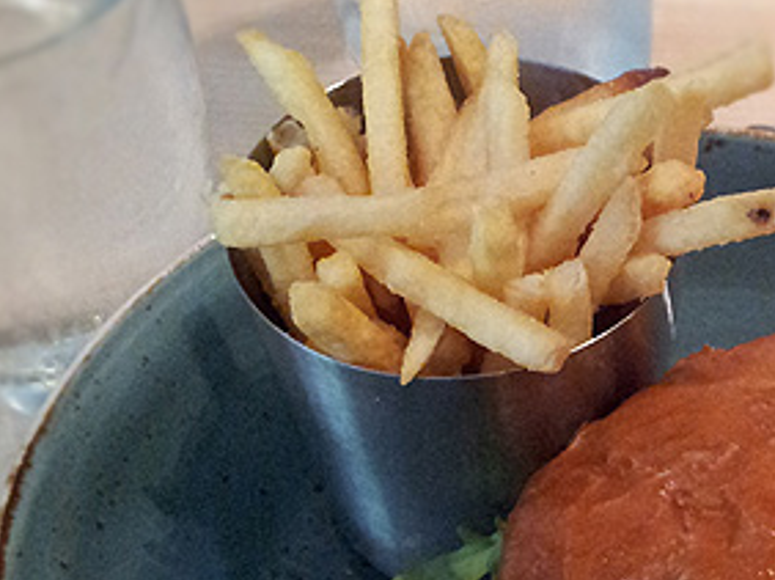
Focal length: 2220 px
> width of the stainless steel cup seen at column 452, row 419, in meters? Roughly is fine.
~0.09 m
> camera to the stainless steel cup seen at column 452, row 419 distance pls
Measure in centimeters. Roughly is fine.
~44 cm
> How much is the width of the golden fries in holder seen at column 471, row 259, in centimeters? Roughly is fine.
~11 cm
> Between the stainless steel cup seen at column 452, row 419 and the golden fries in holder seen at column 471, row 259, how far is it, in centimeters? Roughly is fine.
~4 cm
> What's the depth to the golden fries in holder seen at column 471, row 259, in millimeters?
~416 mm
